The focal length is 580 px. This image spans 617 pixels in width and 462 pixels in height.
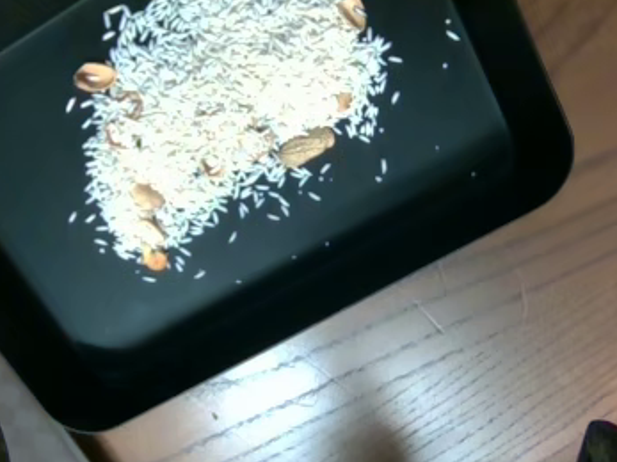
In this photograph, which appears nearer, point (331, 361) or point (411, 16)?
point (411, 16)

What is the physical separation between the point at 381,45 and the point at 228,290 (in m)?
0.14

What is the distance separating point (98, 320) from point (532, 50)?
0.798 ft

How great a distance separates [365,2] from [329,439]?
0.766ft

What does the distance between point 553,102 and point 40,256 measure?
253 millimetres

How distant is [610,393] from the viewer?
1.086 ft

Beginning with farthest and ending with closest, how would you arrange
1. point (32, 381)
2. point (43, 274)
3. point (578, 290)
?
point (578, 290)
point (43, 274)
point (32, 381)

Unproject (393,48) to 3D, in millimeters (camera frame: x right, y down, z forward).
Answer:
(39, -85, 274)

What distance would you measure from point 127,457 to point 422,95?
0.26 meters

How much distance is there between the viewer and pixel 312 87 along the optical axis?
275mm

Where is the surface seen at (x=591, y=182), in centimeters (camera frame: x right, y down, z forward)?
(14.3, -2.4, 29.8)

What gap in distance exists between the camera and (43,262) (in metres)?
0.29

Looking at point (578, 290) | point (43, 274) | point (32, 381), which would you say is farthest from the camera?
point (578, 290)

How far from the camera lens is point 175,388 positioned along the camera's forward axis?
0.28 metres

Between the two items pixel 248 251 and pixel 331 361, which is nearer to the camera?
pixel 248 251

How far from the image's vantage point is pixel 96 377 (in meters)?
0.30

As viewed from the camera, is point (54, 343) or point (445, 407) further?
point (445, 407)

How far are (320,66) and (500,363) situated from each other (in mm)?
188

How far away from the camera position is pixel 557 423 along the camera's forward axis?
33.5cm

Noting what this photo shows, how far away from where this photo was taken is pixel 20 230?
0.29 meters

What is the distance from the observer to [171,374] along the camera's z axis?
294 millimetres

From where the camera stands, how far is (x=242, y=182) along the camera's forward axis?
0.28m

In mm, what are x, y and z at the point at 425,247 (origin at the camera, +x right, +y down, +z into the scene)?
(55, 8, 277)
